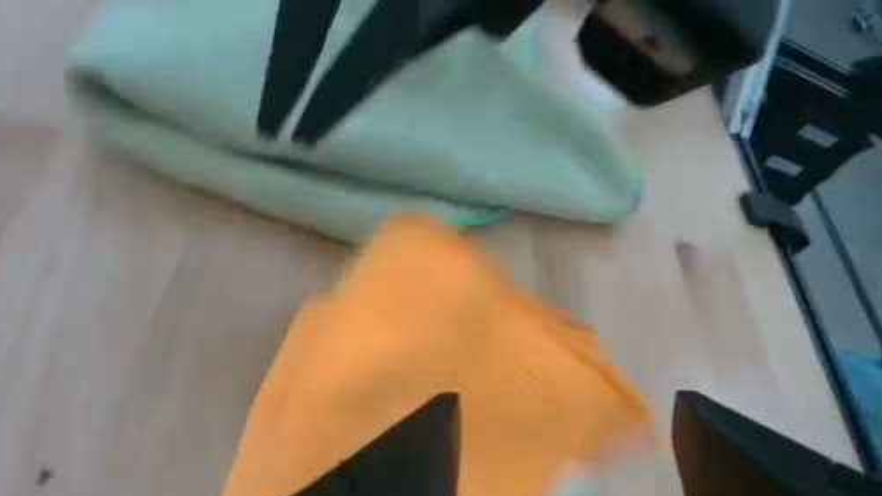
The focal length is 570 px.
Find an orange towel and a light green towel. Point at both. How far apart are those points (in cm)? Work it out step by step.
Orange towel: at (426, 328), depth ≈ 21.1 cm
Light green towel: at (469, 146), depth ≈ 26.3 cm
Gap across the image ≈ 8.4 cm
Depth gap = 26.3 − 21.1 = 5.2 cm
Distance = √(gap across the image² + depth gap²) = √(8.4² + 5.2²) = 9.9 cm
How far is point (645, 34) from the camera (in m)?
0.163
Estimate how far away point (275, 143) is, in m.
0.209
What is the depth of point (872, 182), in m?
2.375
